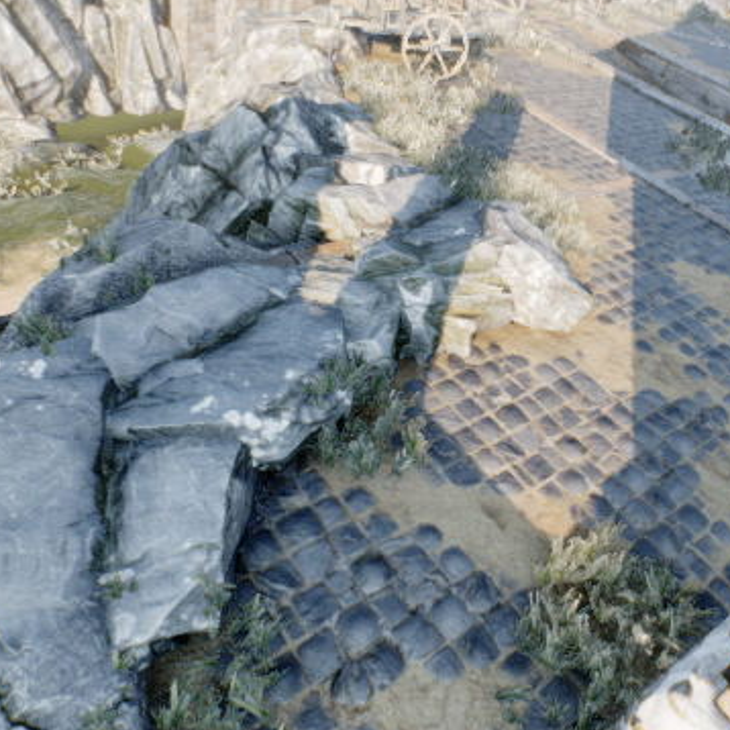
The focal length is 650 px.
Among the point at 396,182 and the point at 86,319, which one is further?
the point at 396,182

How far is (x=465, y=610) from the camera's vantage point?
13.8 feet

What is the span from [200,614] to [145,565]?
1.36 feet

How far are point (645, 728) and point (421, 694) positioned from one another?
1.26m

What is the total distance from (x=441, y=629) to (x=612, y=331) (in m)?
3.79

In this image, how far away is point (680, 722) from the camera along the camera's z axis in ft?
9.53

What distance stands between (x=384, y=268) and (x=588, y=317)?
7.67 feet

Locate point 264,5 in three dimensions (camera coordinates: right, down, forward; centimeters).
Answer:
(-372, -1357, 2403)

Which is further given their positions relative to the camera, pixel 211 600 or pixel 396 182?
pixel 396 182

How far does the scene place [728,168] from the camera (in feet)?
34.5

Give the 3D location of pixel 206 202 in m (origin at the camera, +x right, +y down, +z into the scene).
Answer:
(-2.00, -2.15, 8.74)

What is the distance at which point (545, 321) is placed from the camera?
640 centimetres

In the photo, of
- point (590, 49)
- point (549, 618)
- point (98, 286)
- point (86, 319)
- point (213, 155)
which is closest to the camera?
point (549, 618)

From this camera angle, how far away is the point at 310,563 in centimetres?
433

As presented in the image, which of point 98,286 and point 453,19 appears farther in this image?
point 453,19

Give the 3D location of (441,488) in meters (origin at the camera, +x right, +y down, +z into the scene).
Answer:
(0.59, 0.88, 4.86)

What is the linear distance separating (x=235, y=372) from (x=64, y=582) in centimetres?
166

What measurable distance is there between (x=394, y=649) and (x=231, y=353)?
2.40 meters

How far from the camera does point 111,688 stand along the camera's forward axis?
359 centimetres

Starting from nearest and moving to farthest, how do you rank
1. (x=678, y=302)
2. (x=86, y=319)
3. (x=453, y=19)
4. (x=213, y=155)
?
(x=86, y=319)
(x=678, y=302)
(x=213, y=155)
(x=453, y=19)

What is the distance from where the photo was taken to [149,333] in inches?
206

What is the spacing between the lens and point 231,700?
3597 mm

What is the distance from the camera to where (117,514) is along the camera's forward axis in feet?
13.8
